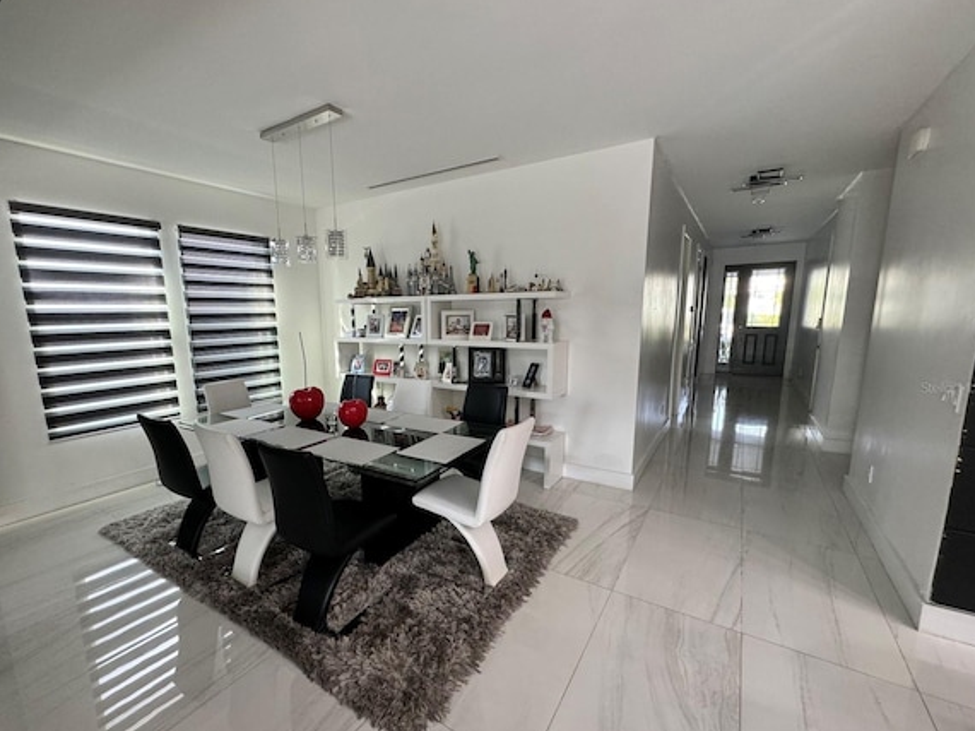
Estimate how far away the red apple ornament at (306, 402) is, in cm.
289.5
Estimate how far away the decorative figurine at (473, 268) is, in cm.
381.1
